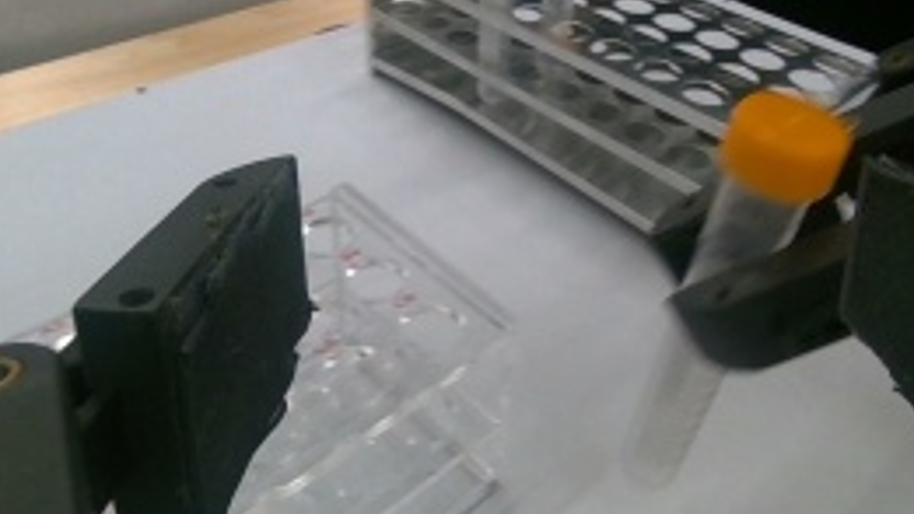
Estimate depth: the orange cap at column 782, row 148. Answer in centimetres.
Approximately 13.1cm.
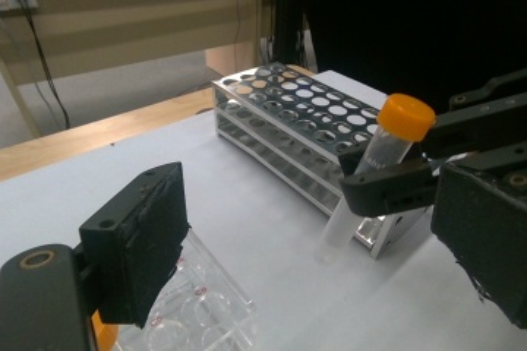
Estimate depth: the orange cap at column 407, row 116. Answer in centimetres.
Approximately 12.5cm.
